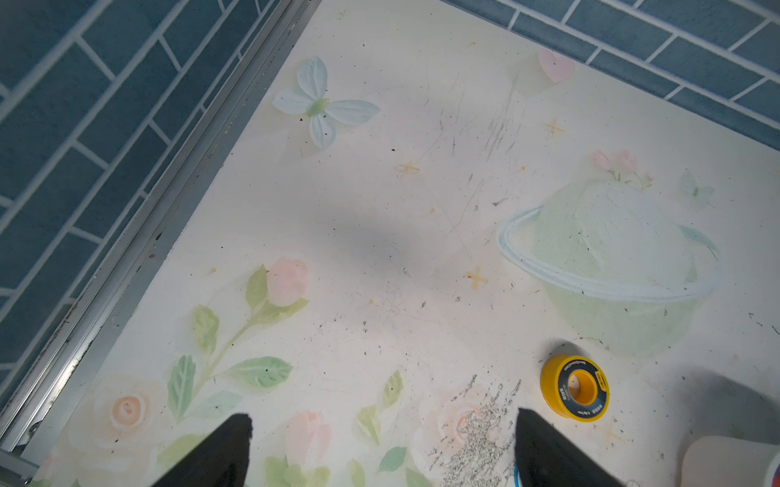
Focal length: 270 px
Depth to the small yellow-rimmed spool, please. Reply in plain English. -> Measured from the camera, the small yellow-rimmed spool is 26.2 cm away.
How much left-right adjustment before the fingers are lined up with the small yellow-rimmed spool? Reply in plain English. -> In the left-right direction, the small yellow-rimmed spool is displaced from the claw by 18.7 cm to the right.
